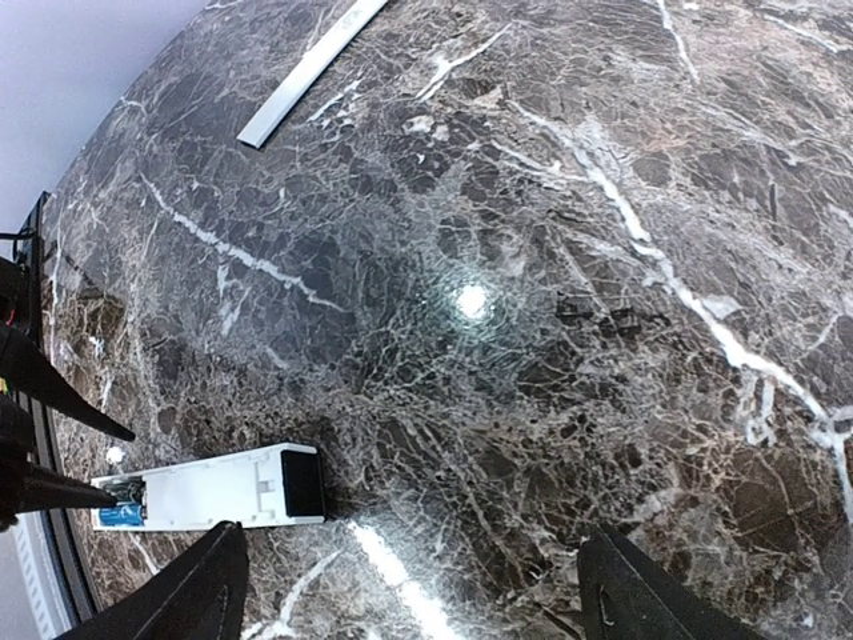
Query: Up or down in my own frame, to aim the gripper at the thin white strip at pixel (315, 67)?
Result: up
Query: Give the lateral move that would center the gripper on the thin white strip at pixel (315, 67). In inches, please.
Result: left: 2.6 in
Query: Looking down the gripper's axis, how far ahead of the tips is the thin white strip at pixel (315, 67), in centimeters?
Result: 24.8 cm
